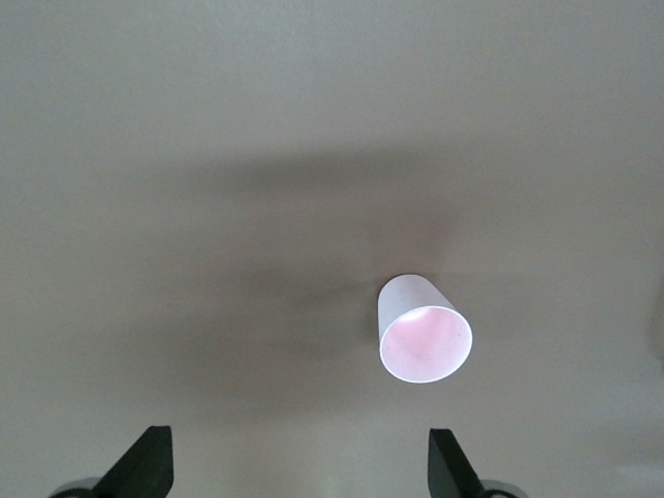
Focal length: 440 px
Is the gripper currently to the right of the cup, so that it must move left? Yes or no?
no

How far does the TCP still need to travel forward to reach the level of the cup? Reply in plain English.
About 0.241 meters.

